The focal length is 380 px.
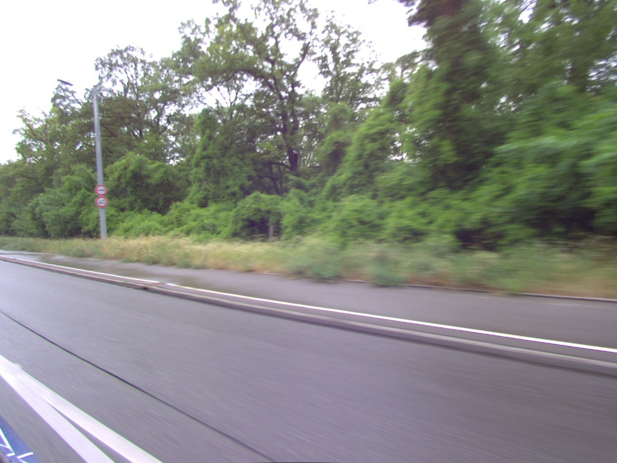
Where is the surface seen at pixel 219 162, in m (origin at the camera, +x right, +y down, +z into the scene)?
(-6.14, -4.62, 26.40)

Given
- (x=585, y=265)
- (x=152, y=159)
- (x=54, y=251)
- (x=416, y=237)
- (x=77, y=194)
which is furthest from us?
(x=152, y=159)

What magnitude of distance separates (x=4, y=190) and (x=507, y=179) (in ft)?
235

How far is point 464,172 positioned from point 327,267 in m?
6.59

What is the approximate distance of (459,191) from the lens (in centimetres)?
1284

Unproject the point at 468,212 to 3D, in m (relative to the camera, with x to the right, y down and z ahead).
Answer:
(4.59, -0.54, 11.15)

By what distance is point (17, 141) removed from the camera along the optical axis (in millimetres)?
49761

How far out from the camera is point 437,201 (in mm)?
12274

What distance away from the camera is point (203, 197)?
25.6 meters

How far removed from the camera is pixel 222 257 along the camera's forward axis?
1324cm

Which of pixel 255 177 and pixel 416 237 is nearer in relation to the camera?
pixel 416 237

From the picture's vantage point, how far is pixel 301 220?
16675mm

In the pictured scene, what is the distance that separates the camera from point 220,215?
2430 cm

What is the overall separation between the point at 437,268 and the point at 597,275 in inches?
106

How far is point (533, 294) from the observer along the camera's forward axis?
268 inches

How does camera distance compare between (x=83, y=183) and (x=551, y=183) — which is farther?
(x=83, y=183)

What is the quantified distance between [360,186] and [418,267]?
33.7 ft

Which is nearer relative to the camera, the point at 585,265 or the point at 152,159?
the point at 585,265

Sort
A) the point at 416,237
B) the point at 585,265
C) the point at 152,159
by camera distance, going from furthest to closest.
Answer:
the point at 152,159, the point at 416,237, the point at 585,265

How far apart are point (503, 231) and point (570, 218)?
1588 mm

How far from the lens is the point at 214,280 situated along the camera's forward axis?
415 inches

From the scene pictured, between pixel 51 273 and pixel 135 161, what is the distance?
49.3ft

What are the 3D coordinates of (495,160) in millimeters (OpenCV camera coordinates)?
(5533, -2030, 11509)
